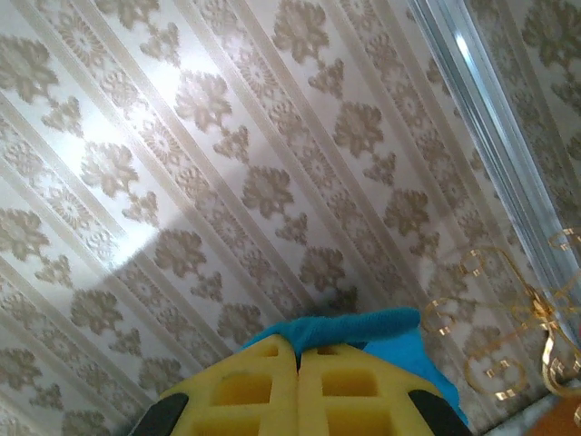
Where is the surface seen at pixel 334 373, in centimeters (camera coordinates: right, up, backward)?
(0.8, -3.1, -7.1)

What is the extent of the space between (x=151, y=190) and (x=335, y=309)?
0.987ft

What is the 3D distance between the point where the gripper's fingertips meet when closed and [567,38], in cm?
37.5

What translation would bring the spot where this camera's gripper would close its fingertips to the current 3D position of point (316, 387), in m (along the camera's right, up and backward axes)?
(0.003, 0.004, 0.028)

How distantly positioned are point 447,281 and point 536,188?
17.4 cm

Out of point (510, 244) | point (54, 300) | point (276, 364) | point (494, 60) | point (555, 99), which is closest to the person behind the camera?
point (276, 364)

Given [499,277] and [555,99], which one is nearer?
[555,99]

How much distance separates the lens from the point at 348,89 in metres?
0.437

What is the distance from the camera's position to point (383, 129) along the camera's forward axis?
0.455 metres

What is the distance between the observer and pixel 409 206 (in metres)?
0.489

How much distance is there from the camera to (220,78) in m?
0.415

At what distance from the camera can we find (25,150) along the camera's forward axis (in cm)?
40.9

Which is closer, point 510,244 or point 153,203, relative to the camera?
point 153,203

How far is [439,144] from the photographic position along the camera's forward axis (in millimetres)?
470

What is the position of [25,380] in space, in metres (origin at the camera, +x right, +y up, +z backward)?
(-0.370, -0.225, -0.485)

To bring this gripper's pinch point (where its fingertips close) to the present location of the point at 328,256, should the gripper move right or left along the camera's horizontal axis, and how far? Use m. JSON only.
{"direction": "right", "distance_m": 0.047}

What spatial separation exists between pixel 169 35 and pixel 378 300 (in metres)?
0.438

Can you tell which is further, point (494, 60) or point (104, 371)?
point (104, 371)

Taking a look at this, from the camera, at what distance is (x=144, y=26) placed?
1.282ft

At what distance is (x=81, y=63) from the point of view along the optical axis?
392 mm

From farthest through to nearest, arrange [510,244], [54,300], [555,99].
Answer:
[510,244] → [54,300] → [555,99]

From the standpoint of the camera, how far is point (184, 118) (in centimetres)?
42.2

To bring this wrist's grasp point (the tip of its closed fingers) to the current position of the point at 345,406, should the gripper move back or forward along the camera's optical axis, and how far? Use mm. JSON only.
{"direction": "back", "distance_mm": 34}

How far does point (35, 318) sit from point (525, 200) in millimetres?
682

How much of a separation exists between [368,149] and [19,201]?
43.5 cm

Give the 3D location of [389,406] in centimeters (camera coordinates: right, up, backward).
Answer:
(1.6, -3.2, -5.9)

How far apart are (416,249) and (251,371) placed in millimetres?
474
